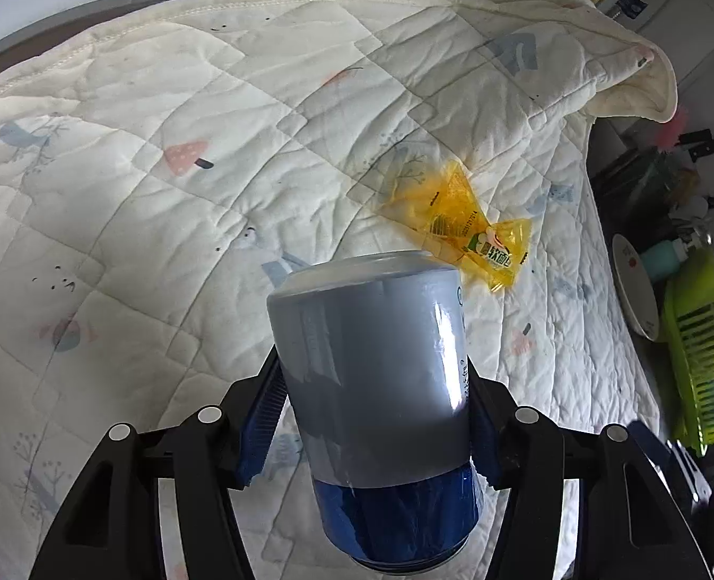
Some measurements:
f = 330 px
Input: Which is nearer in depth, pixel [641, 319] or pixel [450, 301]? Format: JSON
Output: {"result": "pixel [450, 301]"}
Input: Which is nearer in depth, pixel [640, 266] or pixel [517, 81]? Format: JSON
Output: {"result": "pixel [517, 81]"}
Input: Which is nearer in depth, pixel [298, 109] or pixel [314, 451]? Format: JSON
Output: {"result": "pixel [314, 451]"}
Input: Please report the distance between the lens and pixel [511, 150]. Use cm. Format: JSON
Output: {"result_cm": 22.9}
